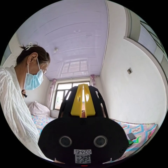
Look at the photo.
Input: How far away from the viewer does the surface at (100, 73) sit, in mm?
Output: Somewhere near 2795 millimetres.
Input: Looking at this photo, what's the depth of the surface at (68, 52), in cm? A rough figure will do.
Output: Roughly 165 centimetres.
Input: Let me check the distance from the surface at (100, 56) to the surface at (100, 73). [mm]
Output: Somewhere around 1109 millimetres.
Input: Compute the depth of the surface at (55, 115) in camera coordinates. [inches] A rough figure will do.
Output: Looks like 80 inches.
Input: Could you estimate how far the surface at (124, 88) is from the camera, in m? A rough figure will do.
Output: Roughly 0.95 metres from the viewpoint.
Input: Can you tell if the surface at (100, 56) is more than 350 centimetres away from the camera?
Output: No
